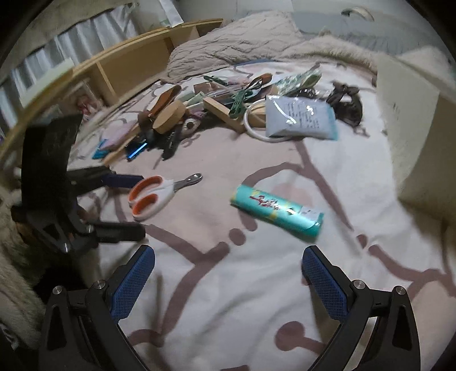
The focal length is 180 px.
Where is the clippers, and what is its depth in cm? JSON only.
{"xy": [154, 197], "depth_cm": 18.5}
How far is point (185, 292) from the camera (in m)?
0.114
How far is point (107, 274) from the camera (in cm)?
13.9
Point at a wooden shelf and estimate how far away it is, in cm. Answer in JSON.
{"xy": [128, 63], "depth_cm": 69.8}
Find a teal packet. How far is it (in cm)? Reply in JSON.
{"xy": [278, 210], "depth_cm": 13.5}
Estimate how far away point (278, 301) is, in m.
0.097
